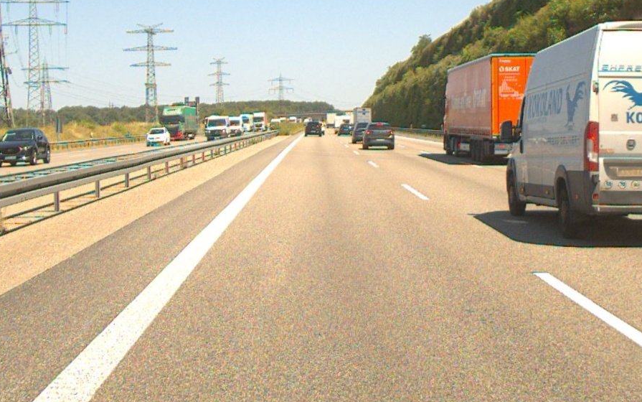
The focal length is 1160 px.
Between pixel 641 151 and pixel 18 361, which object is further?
pixel 641 151

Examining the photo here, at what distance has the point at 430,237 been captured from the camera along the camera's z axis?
625 inches

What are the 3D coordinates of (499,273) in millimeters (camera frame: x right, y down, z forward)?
(1877, 715, 12231)

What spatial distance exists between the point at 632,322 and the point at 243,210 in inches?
474

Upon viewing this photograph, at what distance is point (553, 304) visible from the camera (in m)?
10.1

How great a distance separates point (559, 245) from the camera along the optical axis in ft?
49.1

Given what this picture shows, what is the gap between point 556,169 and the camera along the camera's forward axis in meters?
16.5

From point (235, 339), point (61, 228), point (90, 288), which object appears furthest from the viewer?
point (61, 228)

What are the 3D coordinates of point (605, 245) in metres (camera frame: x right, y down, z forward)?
(3.53, 0.52, 14.39)

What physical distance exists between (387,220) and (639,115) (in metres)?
6.20

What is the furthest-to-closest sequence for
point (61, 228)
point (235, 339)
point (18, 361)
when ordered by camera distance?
point (61, 228)
point (235, 339)
point (18, 361)

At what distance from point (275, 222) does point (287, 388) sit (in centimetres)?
1140

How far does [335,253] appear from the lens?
1396 cm

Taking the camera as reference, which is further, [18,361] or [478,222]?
[478,222]

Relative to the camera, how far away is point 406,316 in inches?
372

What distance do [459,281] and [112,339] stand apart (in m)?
4.25

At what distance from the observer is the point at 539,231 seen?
1689cm

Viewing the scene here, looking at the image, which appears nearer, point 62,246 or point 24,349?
point 24,349

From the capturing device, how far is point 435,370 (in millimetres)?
7428

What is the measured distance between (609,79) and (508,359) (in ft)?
22.7

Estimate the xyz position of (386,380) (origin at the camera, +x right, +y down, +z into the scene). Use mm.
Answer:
(407, 1046, 7191)

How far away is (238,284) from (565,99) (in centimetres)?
675

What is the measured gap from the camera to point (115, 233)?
1625cm
